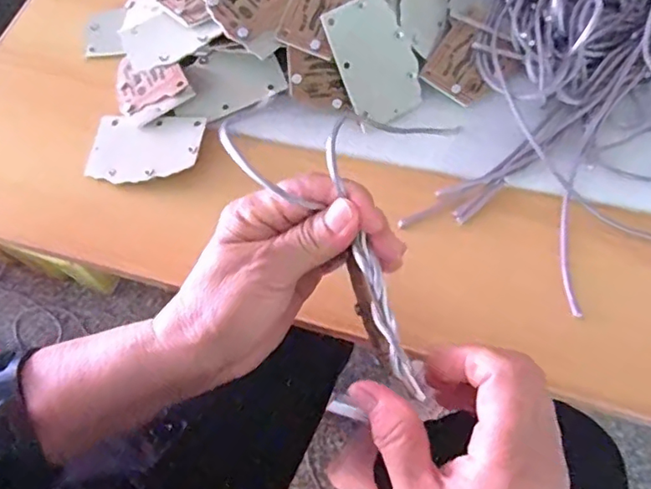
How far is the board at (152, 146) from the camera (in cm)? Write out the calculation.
Opposite edges: (90, 150), (199, 151)
Actual size ≈ 7.9 cm
Size in the image = √((199 − 90)² + (151 − 150)²) = 109 px
Focal length ≈ 550 px
Depth = focal length × actual size / size in the image = 550 × 7.9 / 109 = 39.9 cm
